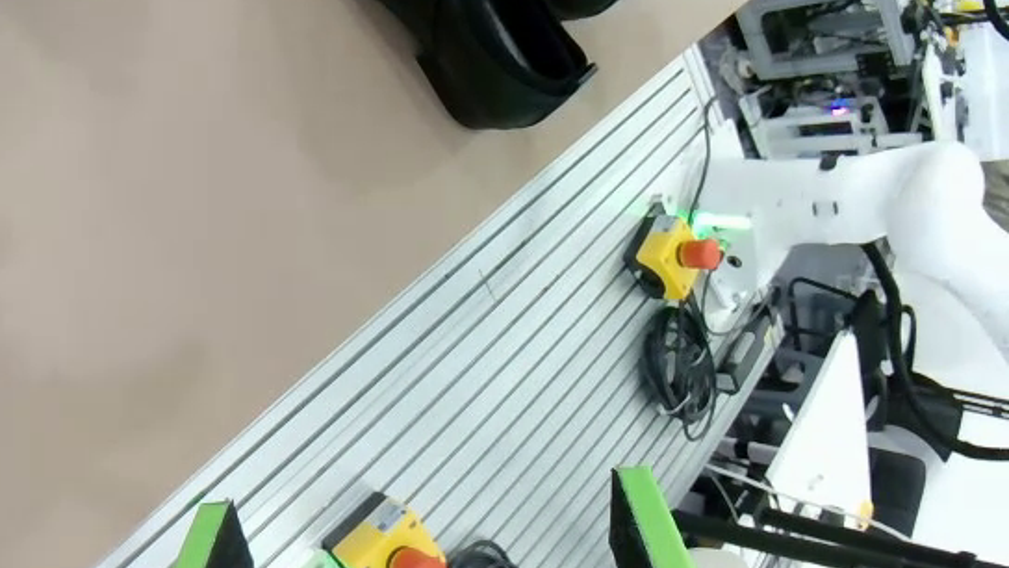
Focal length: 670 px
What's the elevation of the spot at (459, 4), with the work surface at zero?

8.1 centimeters

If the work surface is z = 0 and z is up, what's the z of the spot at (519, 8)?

7.3 centimeters

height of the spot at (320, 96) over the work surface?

0.0 centimeters

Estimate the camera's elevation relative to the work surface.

36.4 centimeters

